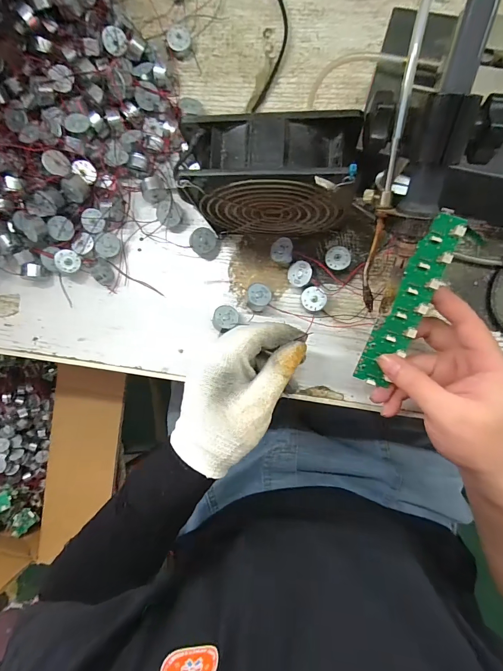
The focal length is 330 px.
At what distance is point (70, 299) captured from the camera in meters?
0.35

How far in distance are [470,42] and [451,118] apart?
0.03 m

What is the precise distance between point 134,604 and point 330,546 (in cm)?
18.4

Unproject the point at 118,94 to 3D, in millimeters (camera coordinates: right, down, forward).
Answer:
(-130, -235, 325)

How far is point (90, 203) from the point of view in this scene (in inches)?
13.41

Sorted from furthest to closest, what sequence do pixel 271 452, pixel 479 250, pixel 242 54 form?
pixel 271 452, pixel 242 54, pixel 479 250

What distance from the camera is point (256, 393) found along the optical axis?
25.0 centimetres

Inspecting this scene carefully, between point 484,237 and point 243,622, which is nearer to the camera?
point 243,622

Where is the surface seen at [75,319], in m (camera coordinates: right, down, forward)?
(-0.183, -0.016, 0.346)

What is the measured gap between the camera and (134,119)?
0.33m

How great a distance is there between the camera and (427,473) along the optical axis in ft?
1.31

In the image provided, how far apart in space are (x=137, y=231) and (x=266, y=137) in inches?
7.23

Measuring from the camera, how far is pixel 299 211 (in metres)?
0.26

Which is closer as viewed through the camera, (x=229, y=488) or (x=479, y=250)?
(x=479, y=250)

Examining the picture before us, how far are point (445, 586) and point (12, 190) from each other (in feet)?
1.86

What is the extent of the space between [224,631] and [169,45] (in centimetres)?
51.2

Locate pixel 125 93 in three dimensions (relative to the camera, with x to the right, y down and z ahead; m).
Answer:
(-0.122, -0.235, 0.323)

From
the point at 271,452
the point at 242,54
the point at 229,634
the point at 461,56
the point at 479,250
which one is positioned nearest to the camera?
the point at 461,56

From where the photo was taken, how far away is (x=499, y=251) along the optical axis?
0.30m

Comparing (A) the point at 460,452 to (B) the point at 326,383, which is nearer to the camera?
(A) the point at 460,452

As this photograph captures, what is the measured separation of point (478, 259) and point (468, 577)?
1.251 feet

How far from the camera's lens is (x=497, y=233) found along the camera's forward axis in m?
0.30

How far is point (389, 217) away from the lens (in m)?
0.20
